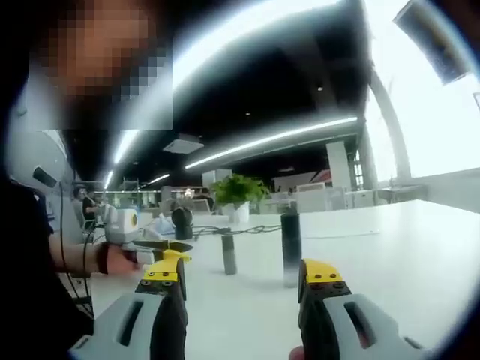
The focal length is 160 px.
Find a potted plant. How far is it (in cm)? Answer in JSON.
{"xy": [235, 190], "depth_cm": 93.6}
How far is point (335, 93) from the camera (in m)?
2.371
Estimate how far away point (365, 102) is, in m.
2.455
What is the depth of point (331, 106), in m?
2.813
